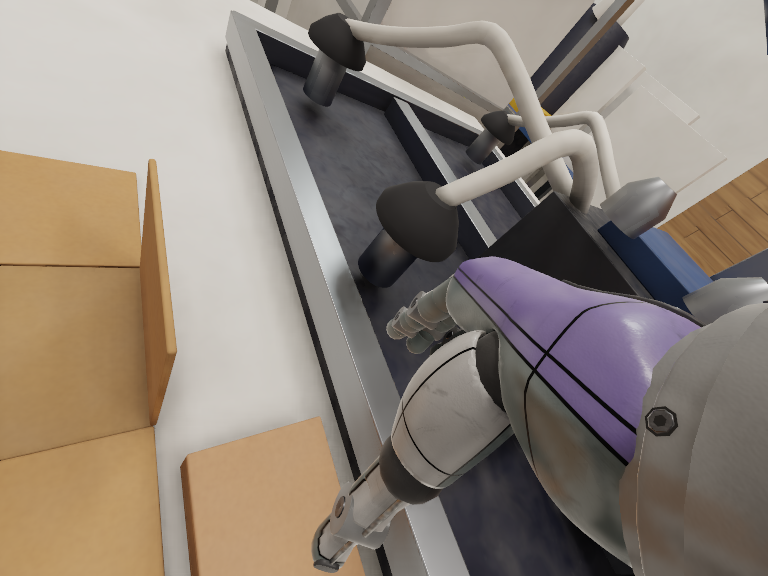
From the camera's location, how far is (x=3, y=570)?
0.195 m

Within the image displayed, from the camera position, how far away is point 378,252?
413mm

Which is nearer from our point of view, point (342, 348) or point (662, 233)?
point (342, 348)

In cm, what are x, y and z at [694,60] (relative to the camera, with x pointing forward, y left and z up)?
(288.4, -268.9, 197.0)

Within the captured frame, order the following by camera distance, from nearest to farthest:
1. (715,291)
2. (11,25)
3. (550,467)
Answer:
(550,467) < (715,291) < (11,25)

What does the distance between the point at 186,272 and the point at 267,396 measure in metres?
0.163

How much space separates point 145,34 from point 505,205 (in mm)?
891

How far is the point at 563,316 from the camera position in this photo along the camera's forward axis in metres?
0.070

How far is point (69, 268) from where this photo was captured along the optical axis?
30.4cm

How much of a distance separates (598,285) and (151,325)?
436 mm

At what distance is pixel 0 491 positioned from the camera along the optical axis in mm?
211

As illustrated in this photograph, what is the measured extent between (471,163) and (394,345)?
2.638 feet

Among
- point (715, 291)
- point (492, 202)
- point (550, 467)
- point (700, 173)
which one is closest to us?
point (550, 467)

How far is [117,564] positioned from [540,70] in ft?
12.237

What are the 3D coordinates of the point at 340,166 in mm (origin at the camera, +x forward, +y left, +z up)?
(613, 80, 223)

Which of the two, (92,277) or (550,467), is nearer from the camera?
(550,467)

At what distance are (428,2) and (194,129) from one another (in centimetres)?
120.0

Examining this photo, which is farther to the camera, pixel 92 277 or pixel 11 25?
pixel 11 25

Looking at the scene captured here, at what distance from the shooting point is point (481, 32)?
44.6 cm

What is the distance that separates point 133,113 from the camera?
0.453m

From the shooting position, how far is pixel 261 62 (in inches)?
22.41

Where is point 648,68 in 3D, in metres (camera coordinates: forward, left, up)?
(3.130, -2.485, 2.062)

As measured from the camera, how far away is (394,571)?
0.280 meters
